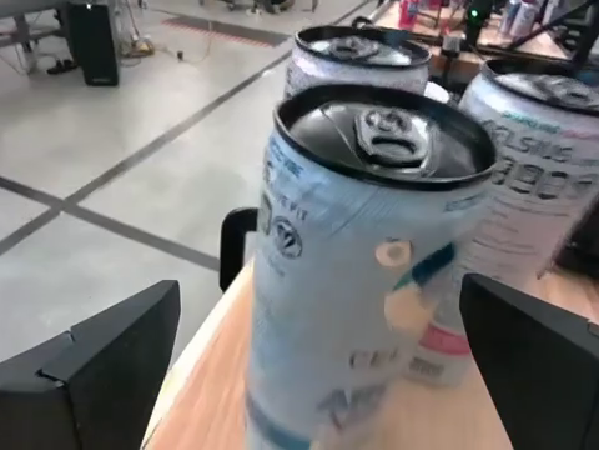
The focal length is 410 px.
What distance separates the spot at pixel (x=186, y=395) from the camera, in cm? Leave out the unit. 19.6
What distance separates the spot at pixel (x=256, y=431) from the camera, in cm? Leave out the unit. 15.2
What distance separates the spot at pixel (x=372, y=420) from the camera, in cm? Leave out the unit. 13.9
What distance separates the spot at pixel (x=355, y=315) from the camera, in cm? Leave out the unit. 9.7
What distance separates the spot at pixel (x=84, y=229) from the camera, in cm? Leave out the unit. 168.9
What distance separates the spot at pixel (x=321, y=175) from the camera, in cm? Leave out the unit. 8.1
